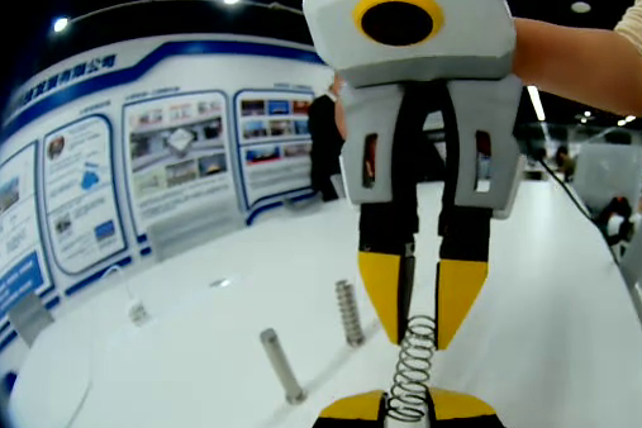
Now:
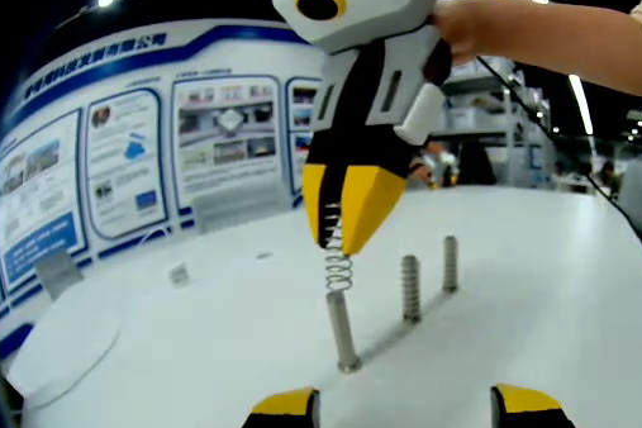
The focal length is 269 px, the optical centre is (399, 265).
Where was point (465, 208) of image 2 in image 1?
hidden
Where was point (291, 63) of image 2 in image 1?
[239, 75]
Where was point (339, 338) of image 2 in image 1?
[281, 373]
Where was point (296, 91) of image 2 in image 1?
[244, 104]
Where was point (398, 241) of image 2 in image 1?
[346, 253]
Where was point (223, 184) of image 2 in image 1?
[178, 206]
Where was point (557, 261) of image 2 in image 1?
[510, 258]
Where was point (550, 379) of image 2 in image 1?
[500, 393]
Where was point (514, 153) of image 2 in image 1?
hidden
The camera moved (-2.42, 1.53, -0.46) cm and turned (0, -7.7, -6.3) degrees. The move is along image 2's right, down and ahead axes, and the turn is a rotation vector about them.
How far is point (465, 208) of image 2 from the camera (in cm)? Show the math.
Same point in image 1: hidden, so can't triangulate
Depth by eye ~ 79.1 cm
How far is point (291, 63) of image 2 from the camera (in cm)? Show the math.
Same point in image 1: (239, 75)
Lens distortion: too large to triangulate
Depth by eye ~ 173.4 cm
